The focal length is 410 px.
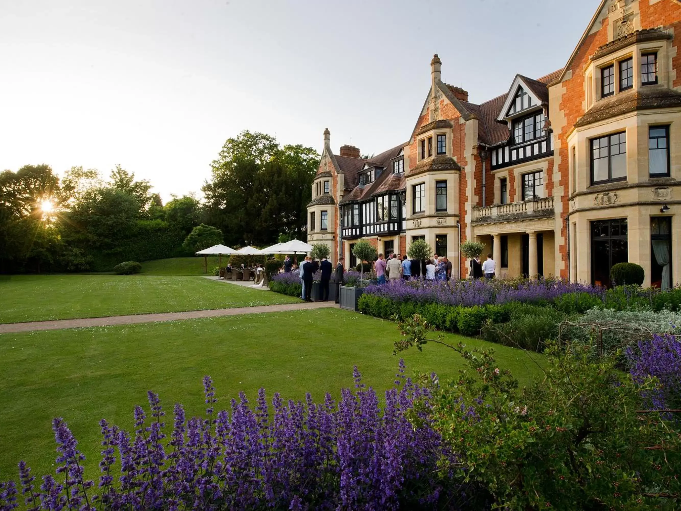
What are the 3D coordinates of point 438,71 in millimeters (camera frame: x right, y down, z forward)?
(6598, -12357, 27211)

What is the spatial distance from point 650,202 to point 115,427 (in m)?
17.3

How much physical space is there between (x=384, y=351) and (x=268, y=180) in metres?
42.9

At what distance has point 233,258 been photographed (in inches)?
1508

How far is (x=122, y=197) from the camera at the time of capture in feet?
172

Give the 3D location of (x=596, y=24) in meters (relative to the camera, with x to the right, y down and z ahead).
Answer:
(10.86, -9.80, 17.05)

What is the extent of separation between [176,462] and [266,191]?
157 feet

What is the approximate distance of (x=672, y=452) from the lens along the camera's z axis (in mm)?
2532

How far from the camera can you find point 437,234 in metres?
26.1

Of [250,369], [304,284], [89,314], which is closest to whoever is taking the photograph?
[250,369]

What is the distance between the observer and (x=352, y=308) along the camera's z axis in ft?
48.1

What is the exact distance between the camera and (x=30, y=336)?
985cm

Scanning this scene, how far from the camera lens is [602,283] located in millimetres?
16083

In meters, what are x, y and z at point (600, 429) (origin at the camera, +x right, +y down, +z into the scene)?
(1.44, 0.96, 2.23)

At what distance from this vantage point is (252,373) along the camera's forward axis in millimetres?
6605

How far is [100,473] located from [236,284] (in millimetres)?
24578

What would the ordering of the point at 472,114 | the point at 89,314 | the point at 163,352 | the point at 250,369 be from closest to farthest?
the point at 250,369 < the point at 163,352 < the point at 89,314 < the point at 472,114

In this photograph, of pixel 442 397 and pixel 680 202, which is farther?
pixel 680 202

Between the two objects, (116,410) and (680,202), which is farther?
(680,202)

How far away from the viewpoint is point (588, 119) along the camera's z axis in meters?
16.0

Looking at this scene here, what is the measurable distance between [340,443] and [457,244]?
24.1 meters

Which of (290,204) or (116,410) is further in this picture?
(290,204)

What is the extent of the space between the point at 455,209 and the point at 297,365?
67.6ft
